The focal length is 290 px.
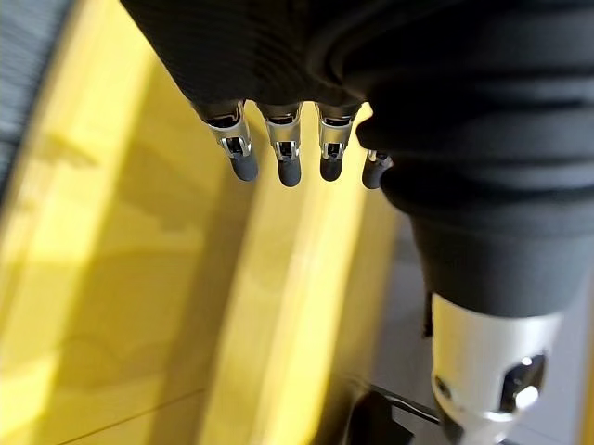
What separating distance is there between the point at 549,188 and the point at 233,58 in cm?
7.3

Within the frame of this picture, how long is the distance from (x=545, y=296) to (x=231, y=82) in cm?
9.1

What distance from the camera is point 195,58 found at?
0.074 meters

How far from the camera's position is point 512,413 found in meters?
0.072

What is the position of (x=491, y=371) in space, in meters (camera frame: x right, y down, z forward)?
(0.044, 0.031, 0.068)

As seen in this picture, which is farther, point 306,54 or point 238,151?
point 238,151

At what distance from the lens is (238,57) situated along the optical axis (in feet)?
0.235

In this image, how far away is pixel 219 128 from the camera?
4.93 inches

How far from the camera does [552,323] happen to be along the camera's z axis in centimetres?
6.2

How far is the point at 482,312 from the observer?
6.3cm

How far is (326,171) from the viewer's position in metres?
0.177

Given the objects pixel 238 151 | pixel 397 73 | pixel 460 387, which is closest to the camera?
pixel 397 73

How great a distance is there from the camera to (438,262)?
0.064 m

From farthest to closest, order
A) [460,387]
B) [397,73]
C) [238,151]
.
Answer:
[238,151] → [460,387] → [397,73]

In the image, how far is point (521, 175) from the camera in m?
0.049

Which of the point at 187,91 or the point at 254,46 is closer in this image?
the point at 254,46

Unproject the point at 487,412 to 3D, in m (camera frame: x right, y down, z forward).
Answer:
(0.046, 0.044, 0.073)

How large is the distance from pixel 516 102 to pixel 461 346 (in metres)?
0.053

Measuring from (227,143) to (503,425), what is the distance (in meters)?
0.145

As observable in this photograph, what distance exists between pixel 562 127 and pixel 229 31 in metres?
0.066

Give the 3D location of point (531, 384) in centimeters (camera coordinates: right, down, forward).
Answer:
(5.4, 3.5, 6.9)
